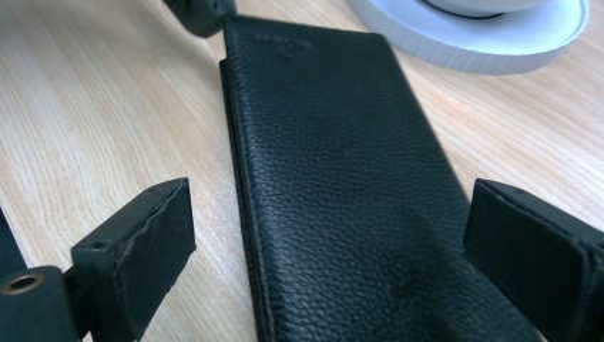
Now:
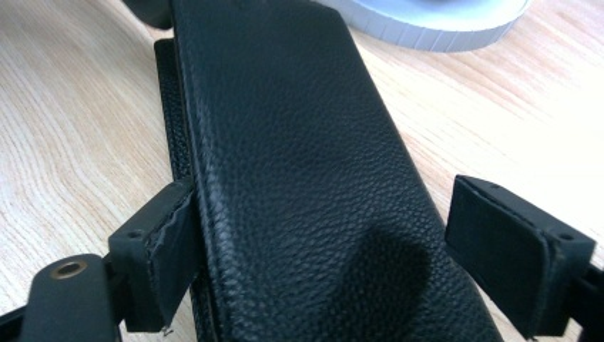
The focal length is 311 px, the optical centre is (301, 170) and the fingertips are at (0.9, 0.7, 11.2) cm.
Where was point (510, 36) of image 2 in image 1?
[562, 59]
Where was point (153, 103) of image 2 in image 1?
[217, 117]
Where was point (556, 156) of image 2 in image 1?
out of view
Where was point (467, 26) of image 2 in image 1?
[519, 50]
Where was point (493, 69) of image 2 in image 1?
[544, 92]
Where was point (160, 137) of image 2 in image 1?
[223, 148]
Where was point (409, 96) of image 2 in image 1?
[458, 117]
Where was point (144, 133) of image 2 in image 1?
[209, 143]
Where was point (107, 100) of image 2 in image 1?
[177, 112]
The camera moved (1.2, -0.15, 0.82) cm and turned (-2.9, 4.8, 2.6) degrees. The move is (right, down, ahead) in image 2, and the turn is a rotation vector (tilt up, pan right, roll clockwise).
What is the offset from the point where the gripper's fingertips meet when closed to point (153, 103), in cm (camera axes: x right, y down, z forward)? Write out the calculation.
In image 1: (217, 117)
Lens distortion: small
Corrected for the turn = (217, 117) rotated by (2.9, -4.8, -2.6) degrees = (185, 104)
Disparity in x = 185 - 153 = 32 px
Pixels from centre = 185 - 301 = -116 px
Depth = (focal length * move right - pixels from centre * move ahead) / disparity = (311 * 1.2 - (-116) * 0.82) / 32 = (373.2 - (-95.12)) / 32 = 468.32 / 32 = 14.6 cm
Right of the camera = (x - centre x) * depth / focal length = (153 - 301) * 14.6 / 311 = -6.9 cm
Down from the camera = (y - centre y) * depth / focal length = (103 - 170) * 14.6 / 311 = -3.1 cm
Offset = (right, down, depth) - fingertips = (-6.9, -3.1, 14.6) - (0.9, 0.7, 11.2) = (-7.8, -3.8, 3.4) cm
Between the fingers? no
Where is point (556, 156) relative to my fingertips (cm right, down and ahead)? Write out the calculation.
In image 1: out of view, so can't triangulate
Depth ≈ 16.2 cm
Right of the camera = (x - centre x) * depth / focal length = (556 - 301) * 16.2 / 311 = 13.3 cm
Down from the camera = (y - centre y) * depth / focal length = (156 - 170) * 16.2 / 311 = -0.7 cm
Offset = (right, down, depth) - fingertips = (13.3, -0.7, 16.2) - (0.9, 0.7, 11.2) = (12.4, -1.4, 5.0) cm
Between the fingers? no
